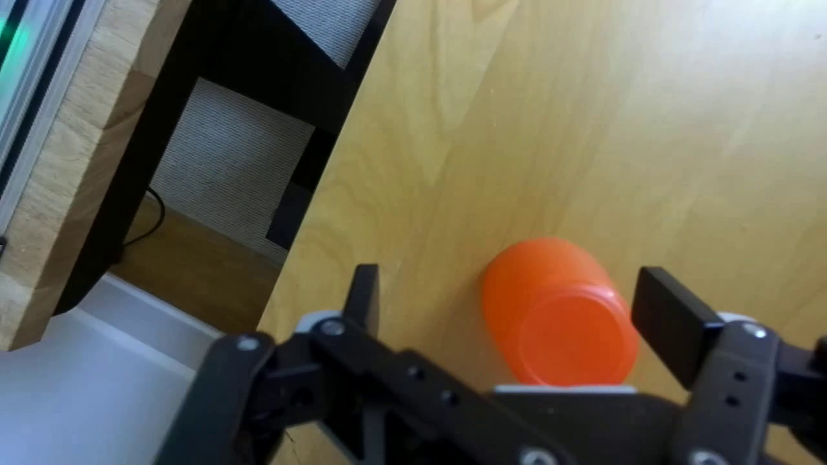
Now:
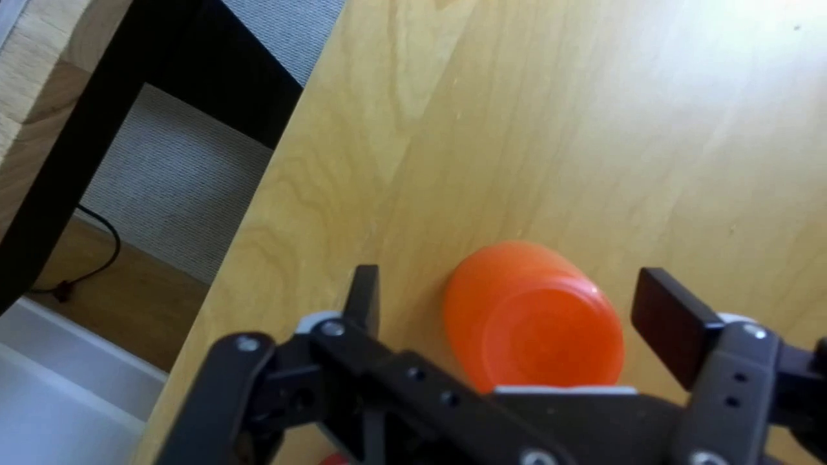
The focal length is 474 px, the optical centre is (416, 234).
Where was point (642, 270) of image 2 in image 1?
on the gripper
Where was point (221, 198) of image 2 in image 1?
[256, 165]
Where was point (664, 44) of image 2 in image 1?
[689, 53]
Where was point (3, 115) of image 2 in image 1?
[87, 122]
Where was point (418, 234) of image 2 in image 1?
[458, 231]
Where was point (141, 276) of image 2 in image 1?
[185, 240]
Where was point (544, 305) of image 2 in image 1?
[571, 309]
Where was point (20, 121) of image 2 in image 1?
[101, 127]
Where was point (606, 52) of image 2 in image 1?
[633, 62]
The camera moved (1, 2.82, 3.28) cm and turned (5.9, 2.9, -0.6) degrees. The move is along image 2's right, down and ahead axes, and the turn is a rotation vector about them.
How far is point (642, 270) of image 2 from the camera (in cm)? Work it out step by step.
Same point in image 1: it moves with the camera, so can't triangulate
Depth by eye ≈ 15.6 cm
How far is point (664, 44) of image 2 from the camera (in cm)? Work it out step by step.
Same point in image 1: (689, 53)
Lens distortion: small
Without the rotation = (689, 53) rotated by (-5.9, -2.9, 0.6) degrees = (651, 114)
Disparity in y = 114 - 44 = 70 px
Pixels from centre = 114 - 234 = -120 px
Depth = (focal length * move down - pixels from centre * move ahead) / disparity = (474 * 2.82 - (-120) * 3.28) / 70 = (1336.68 - (-393.6)) / 70 = 1730.28 / 70 = 24.7 cm
